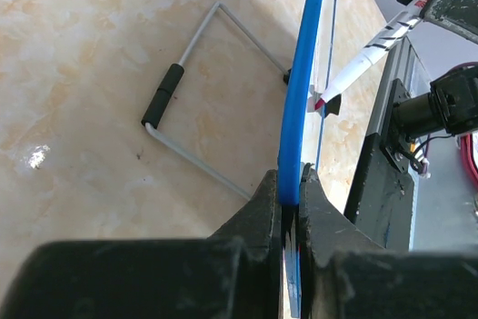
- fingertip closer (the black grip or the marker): The marker
